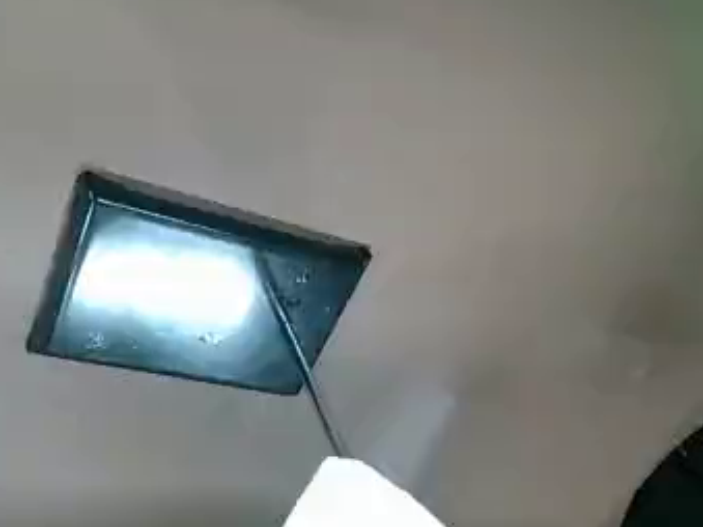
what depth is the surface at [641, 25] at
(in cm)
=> Depth: 56.5 cm.
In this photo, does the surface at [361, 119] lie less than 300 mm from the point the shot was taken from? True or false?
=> False
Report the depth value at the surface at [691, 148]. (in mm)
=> It's 640 mm away.
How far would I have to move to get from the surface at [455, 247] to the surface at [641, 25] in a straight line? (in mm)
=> Just about 192 mm.
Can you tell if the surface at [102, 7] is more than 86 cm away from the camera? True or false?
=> False
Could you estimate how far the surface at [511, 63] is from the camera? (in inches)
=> It's 21.4 in away.
